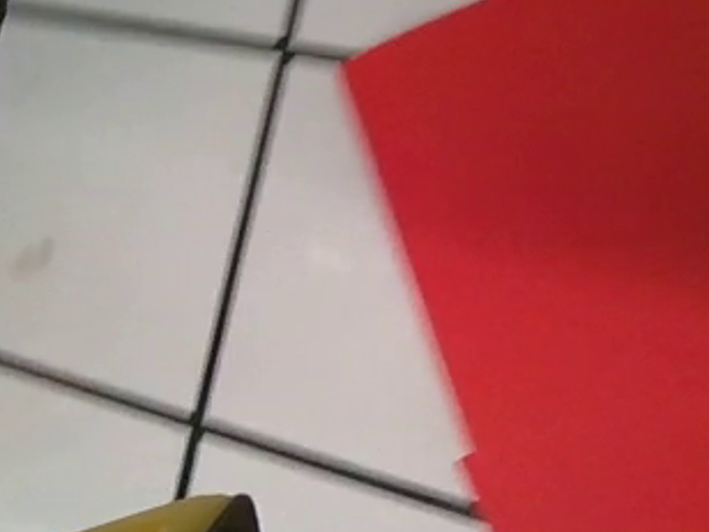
From the viewpoint of this shot, is the surface at [79, 139] under 10 centimeters away? Answer yes or no.
Answer:
No.
What distance separates the surface at [311, 70] from the camera, in cm? Answer in a sentence.
Answer:
The distance from the camera to the surface at [311, 70] comes out to 23.7 centimeters.
I need the depth offset of the surface at [328, 79] relative to the surface at [694, 245], please. Give it in cm. Use a full sentence.
Answer:
Behind the surface at [694, 245], at a greater camera distance, sits the surface at [328, 79], by 4.2 centimeters.
As seen in the photo, which lies farther from the camera: the surface at [491, 507] or the surface at [249, 173]? Use a full sentence.
Answer:
Between the surface at [249, 173] and the surface at [491, 507], the one that lies farther from the camera is the surface at [249, 173].
What's the z-distance of the surface at [567, 139] from the camera, in cm? Tell me briefly.
Answer:
The depth at the surface at [567, 139] is 20.6 centimeters.
Measure the straight-line distance from the surface at [311, 70] to the surface at [567, 139]. Give it in cm. Use a full sentence.
Answer:
Between the surface at [311, 70] and the surface at [567, 139], the distance is 7.1 centimeters.
